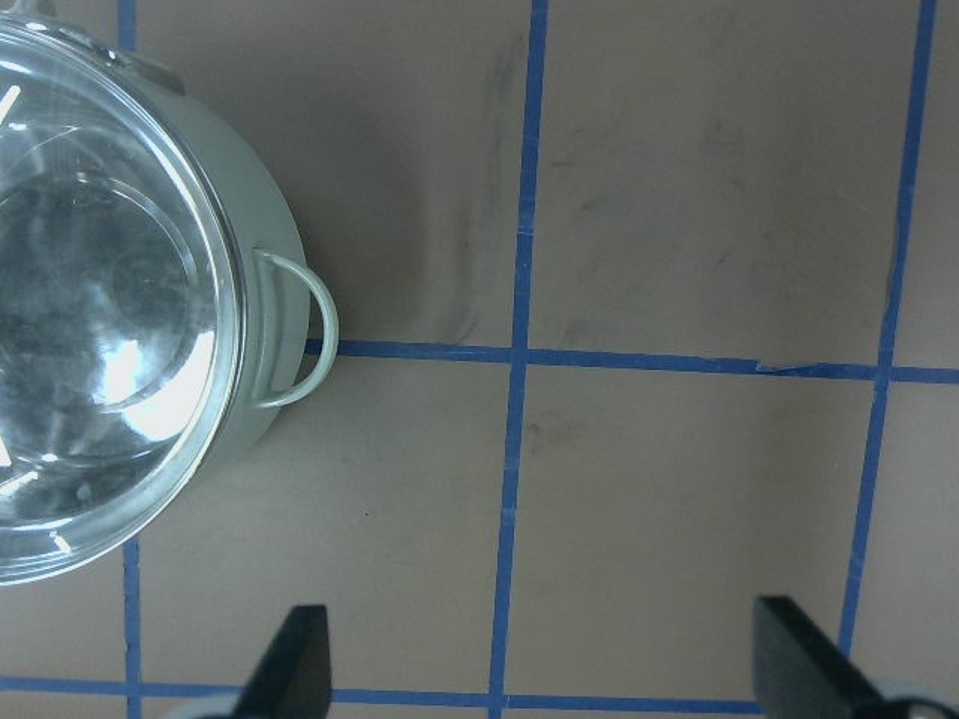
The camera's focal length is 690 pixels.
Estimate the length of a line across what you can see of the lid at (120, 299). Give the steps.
Actual size ~ 20.1 cm
Edge pixels: (120, 86), (120, 541)
Size in pixels = 541 - 86 = 455 px
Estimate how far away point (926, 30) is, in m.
0.417
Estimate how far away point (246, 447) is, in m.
0.376
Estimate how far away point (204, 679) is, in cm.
46.0
